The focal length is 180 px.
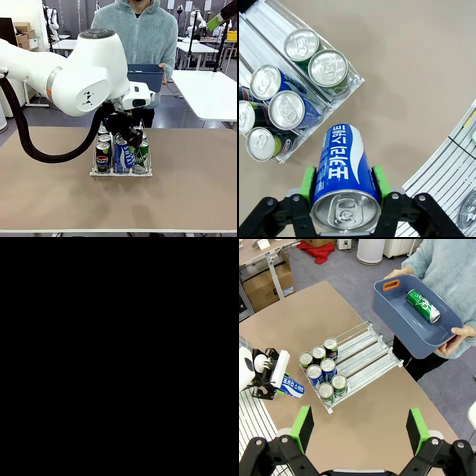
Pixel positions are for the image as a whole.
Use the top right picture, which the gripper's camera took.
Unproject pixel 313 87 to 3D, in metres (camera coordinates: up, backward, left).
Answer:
(0.065, -0.357, 0.091)

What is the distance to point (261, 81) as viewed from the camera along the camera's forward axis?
0.219 meters

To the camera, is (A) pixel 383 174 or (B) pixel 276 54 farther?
(B) pixel 276 54

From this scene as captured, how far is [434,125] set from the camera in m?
0.366

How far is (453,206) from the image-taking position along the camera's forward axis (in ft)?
1.643

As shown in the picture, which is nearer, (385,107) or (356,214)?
(356,214)

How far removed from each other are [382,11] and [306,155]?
14.73 inches

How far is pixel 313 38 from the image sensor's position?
224 mm

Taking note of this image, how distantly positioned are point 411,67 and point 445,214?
334 mm

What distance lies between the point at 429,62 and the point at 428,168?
0.312 m

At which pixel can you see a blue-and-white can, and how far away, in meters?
[340, 158], 0.139 meters

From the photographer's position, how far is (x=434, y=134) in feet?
1.201

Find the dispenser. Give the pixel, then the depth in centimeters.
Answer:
(246, 35), 35.7 centimeters

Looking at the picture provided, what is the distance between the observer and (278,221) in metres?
0.091

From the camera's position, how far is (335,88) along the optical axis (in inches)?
9.62

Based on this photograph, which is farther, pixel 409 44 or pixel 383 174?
pixel 409 44

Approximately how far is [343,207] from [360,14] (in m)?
0.396

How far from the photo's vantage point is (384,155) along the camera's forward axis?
14.32 inches

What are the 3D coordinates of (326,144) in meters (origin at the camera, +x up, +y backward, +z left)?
(-0.026, -0.174, 0.030)
